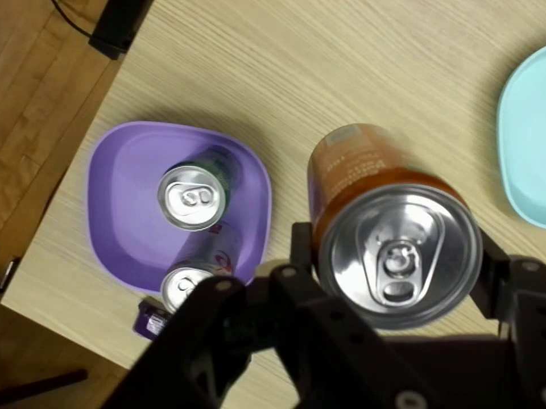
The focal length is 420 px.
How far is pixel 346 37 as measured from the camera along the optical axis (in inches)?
15.17

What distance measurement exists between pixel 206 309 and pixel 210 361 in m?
0.014

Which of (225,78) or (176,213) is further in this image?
(225,78)

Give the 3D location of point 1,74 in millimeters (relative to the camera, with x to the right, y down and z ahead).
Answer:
(-719, -348, 1176)

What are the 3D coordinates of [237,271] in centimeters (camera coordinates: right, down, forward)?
(-3.8, 7.4, 46.1)

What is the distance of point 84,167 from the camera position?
0.446 metres

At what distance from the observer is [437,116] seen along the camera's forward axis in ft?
1.313

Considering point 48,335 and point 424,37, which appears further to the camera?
point 48,335

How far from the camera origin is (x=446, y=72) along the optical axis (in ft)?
1.267

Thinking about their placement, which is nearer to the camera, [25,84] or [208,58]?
[208,58]

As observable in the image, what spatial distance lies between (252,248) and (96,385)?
1.338m

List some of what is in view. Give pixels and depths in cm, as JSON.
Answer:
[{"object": "purple plate", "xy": [127, 188], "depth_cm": 44.8}]

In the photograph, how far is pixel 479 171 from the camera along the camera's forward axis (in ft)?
1.355

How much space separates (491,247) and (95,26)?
1172 mm

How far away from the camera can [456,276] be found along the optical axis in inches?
5.29

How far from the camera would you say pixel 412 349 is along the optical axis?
9.1 centimetres

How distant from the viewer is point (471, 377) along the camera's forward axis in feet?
0.269

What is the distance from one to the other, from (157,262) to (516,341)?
1.415 feet
